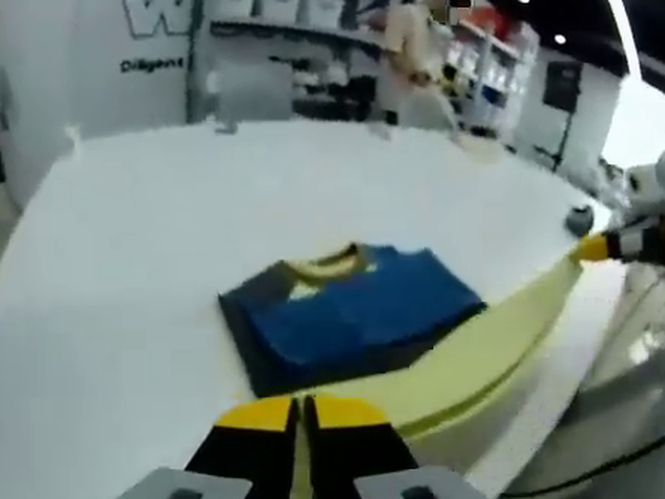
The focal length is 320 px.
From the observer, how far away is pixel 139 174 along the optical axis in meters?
0.407

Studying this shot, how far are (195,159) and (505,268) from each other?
57.9 centimetres

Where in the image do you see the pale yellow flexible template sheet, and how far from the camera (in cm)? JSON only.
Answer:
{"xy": [499, 344], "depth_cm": 15.9}

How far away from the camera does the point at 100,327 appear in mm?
229

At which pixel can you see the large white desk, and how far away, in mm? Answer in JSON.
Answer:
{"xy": [186, 194], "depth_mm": 404}

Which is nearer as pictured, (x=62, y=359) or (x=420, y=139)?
(x=62, y=359)

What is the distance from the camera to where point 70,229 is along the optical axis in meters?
0.292

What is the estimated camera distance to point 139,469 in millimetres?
159

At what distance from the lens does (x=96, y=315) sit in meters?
0.235

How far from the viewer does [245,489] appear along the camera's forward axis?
0.172 ft

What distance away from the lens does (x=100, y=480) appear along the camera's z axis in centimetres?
13.8

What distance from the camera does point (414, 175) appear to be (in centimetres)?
69.2

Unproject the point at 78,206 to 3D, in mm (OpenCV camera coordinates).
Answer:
(-336, -59, 321)

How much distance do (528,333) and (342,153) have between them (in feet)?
1.864

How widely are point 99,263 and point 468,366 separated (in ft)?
1.151

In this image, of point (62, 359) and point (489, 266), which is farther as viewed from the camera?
point (489, 266)

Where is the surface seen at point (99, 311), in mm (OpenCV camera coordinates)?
(-221, 60, 239)

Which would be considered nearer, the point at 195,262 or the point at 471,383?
the point at 471,383

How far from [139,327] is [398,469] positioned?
0.874 feet
